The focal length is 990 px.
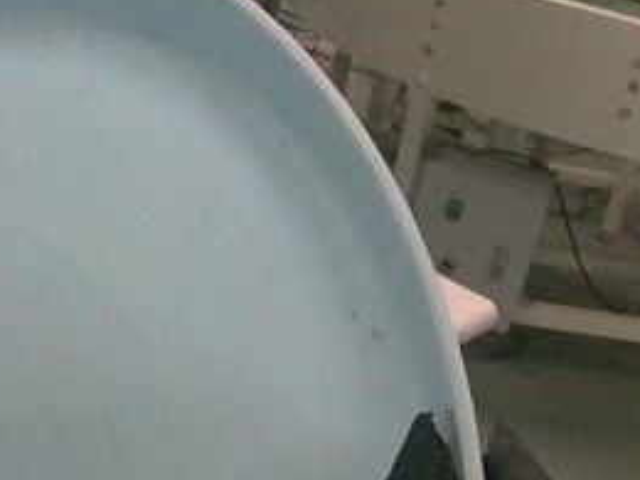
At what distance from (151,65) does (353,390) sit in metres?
0.05

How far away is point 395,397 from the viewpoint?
10.5cm

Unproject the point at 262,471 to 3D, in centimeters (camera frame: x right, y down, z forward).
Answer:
(-0.7, 2.7, 11.7)

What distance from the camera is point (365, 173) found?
0.10m

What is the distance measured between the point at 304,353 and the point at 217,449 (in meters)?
0.02

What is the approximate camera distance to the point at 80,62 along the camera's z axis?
14.1 centimetres

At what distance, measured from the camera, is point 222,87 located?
0.426ft

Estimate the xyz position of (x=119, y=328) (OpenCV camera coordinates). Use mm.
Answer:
(-26, 12, 131)

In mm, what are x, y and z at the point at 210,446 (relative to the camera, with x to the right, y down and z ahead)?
(-13, 25, 121)

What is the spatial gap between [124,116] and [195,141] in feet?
0.04

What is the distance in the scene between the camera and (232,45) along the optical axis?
12.4 cm

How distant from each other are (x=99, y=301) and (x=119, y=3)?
40 millimetres

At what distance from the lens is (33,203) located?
140mm

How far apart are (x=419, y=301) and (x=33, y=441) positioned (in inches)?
2.50

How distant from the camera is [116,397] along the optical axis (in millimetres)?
128

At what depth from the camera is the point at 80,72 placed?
141 millimetres

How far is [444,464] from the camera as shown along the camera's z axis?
0.09 m
